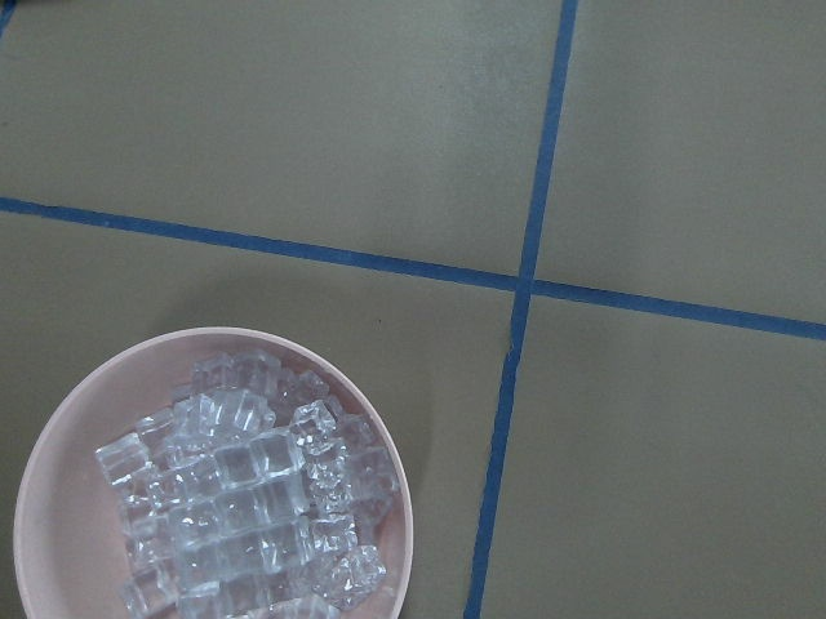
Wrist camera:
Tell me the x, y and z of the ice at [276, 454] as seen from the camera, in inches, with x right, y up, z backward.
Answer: [-3.0, -3.2, -13.0]
